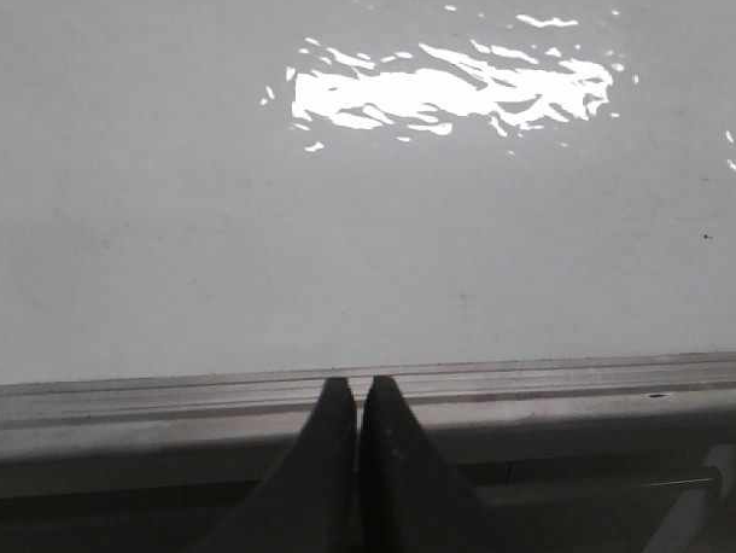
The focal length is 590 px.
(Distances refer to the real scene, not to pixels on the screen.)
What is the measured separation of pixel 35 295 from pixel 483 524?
0.129m

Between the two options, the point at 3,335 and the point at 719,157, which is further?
the point at 719,157

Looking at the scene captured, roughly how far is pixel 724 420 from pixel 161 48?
19.1 centimetres

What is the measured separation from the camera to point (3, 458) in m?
0.140

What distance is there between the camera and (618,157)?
0.187 meters

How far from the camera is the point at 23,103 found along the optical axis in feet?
0.518

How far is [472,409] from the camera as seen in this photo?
164 millimetres

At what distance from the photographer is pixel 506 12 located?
0.189 metres

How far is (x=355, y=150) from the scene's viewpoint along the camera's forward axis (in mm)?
173

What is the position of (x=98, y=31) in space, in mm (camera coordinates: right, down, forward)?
(-75, -68, 164)

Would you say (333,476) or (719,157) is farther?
(719,157)

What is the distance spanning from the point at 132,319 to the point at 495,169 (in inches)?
4.39

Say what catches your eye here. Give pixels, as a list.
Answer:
- edge rail [120, 403]

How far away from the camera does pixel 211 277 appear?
160 millimetres

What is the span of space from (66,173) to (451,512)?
136 millimetres

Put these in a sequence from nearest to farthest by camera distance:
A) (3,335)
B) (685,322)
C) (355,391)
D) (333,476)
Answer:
(333,476) < (355,391) < (3,335) < (685,322)

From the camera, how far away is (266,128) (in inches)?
6.67

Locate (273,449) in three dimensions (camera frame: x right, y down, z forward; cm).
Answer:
(-2.3, 4.3, 14.9)
